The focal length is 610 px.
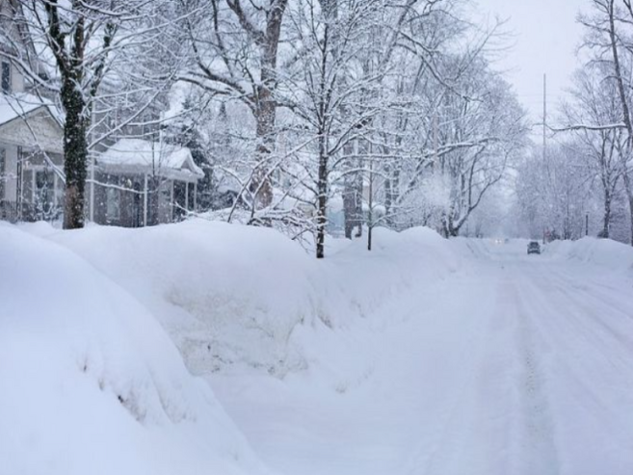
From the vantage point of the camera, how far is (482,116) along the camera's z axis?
36.9 metres

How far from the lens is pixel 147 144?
31.7 m

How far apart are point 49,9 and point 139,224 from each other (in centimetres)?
2315

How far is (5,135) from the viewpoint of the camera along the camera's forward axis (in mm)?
22343

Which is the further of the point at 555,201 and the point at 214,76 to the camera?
the point at 555,201

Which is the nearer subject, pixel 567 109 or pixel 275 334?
pixel 275 334

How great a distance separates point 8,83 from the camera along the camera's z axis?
80.4 feet

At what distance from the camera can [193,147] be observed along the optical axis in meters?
36.6

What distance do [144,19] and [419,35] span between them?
43.2ft

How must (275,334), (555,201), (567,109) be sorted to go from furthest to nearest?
(555,201)
(567,109)
(275,334)

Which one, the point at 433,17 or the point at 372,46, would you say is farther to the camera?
the point at 433,17

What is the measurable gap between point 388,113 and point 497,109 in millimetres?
25299

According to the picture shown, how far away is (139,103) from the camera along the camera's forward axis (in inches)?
530

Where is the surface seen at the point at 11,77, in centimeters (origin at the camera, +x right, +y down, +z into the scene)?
(-1240, -649, 2471)

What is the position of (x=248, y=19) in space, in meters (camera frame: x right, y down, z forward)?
(-1.84, -5.86, 16.41)

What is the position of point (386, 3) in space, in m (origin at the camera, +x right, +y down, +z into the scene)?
(1.67, -5.57, 14.53)

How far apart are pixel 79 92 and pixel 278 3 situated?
6.70m

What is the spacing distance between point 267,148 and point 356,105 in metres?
2.19

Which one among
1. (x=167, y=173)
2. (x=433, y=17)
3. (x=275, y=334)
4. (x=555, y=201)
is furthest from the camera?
(x=555, y=201)

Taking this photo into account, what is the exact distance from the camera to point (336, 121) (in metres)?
13.5

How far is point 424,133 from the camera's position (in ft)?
117

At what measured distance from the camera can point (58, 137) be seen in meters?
27.6

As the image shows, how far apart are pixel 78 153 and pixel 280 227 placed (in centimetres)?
398
